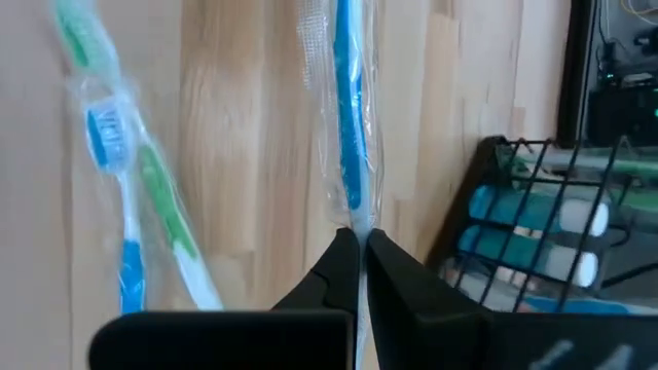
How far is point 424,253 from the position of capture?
0.920ft

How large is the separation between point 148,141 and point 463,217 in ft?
0.798

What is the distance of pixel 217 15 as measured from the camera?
17.4cm

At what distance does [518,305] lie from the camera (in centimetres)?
21.8

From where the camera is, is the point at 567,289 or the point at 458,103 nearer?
the point at 567,289

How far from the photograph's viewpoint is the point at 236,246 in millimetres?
193

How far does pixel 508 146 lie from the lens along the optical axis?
0.952 feet

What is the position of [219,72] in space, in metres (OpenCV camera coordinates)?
(-0.059, -0.061, 0.178)

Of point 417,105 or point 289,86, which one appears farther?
point 417,105

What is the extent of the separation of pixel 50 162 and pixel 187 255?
72mm

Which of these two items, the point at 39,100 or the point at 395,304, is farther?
the point at 39,100

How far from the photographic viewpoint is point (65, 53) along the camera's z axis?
14.3 cm

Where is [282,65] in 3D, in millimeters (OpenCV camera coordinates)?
(-28, -71, 197)

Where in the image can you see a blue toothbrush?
[350, 113]

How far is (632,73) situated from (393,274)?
332.2 centimetres

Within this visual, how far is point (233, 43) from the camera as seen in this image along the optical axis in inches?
7.10

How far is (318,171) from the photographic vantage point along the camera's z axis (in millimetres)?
217

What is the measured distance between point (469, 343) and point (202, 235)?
0.548 ft
